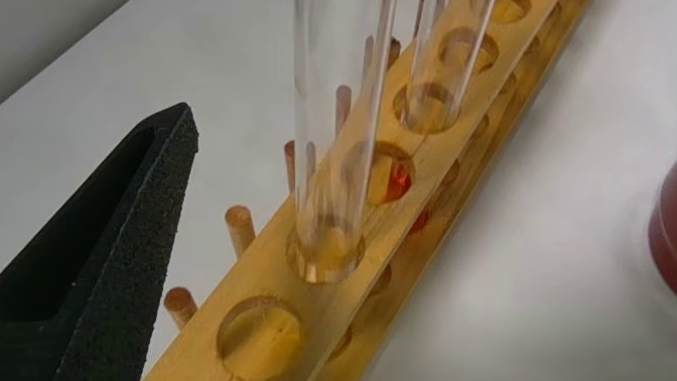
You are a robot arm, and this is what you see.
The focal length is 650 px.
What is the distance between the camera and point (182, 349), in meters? approximately 0.169 m
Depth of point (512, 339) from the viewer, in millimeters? approximately 256 mm
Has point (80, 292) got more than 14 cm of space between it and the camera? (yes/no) no
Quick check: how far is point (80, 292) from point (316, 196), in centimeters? approximately 7.5 cm
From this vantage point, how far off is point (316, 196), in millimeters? approximately 152 mm
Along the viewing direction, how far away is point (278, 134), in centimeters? approximately 31.1 cm
